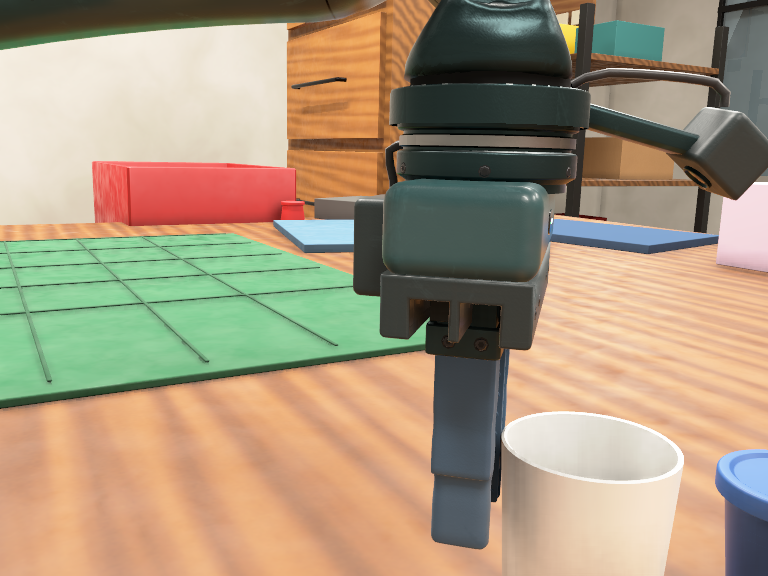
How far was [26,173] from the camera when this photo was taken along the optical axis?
3.79 metres

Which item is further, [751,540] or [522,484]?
[751,540]

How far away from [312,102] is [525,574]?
2.89m

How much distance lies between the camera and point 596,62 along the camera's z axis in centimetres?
346.9

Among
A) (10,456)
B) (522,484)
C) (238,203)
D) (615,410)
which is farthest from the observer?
(238,203)

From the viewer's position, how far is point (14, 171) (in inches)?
148.20

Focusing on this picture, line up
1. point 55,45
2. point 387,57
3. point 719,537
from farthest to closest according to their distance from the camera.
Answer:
1. point 55,45
2. point 387,57
3. point 719,537

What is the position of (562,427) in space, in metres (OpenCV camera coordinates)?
(0.078, 0.061, 0.307)

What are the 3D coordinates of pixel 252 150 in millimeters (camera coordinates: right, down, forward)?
(-817, -854, 4387)

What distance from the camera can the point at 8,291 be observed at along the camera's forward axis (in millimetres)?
930

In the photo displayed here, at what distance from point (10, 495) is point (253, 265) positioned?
79.6cm

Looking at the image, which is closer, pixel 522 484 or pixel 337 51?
pixel 522 484

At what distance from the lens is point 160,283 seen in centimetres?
101.0

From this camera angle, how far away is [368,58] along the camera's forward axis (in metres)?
2.54

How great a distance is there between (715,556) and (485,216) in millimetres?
266

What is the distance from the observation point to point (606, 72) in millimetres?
246

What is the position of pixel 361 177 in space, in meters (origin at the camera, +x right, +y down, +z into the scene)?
(-0.085, -0.416, 2.657)

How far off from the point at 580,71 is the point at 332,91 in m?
1.29

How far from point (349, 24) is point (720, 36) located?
89.93 inches

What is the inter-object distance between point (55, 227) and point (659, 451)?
1.73 m

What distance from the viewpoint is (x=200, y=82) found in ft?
13.65

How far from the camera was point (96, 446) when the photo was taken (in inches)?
18.78

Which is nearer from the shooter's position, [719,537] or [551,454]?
[551,454]
